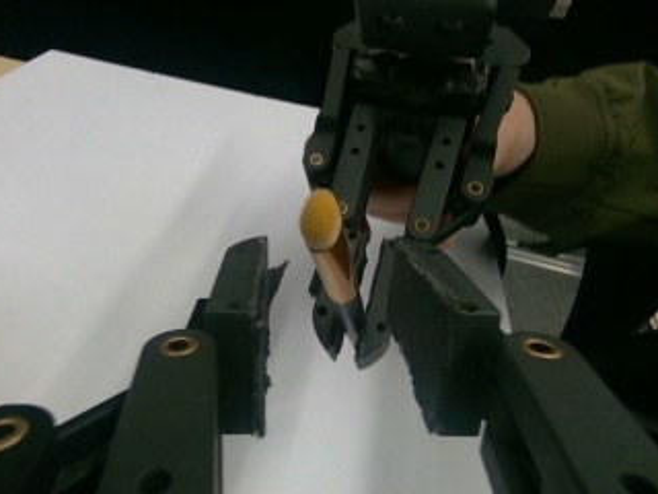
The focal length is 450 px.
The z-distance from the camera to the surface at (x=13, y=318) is 24 centimeters.
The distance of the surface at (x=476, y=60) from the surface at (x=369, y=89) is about 4 centimeters.
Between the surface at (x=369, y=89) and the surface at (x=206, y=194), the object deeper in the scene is the surface at (x=206, y=194).
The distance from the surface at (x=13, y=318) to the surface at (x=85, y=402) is 7 centimeters.
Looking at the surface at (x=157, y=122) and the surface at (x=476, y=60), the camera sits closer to the surface at (x=476, y=60).
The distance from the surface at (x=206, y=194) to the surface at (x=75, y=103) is 19 centimeters.
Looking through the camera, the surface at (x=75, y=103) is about 42 centimeters away.
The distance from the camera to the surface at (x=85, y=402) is 22 centimeters.
